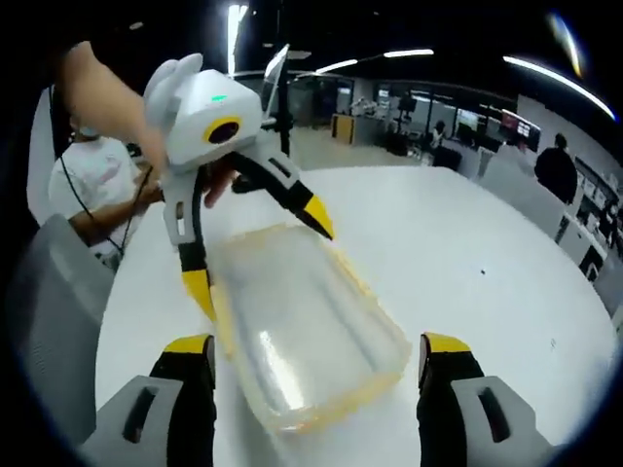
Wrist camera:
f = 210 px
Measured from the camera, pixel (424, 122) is 3.60 meters away.
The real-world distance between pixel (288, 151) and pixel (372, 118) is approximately 4.41 meters.
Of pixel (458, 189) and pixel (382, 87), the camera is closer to pixel (458, 189).
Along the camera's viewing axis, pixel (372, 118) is 4.08 meters out.
